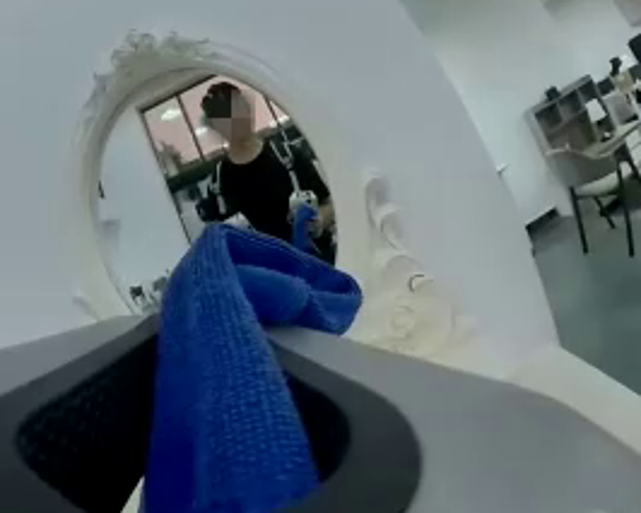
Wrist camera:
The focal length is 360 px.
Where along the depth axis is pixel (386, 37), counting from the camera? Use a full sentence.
From where the picture was taken, pixel (386, 37) is about 62.1 cm away.
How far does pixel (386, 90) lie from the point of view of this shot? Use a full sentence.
Pixel (386, 90) sits 63.1 cm from the camera.
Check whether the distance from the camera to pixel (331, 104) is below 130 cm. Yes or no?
Yes.
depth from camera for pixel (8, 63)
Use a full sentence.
The distance from the camera to pixel (8, 63) comes out to 57.4 cm.
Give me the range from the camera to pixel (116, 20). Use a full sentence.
As far as I can tell, pixel (116, 20) is 57.7 cm from the camera.
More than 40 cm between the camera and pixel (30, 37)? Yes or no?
Yes.
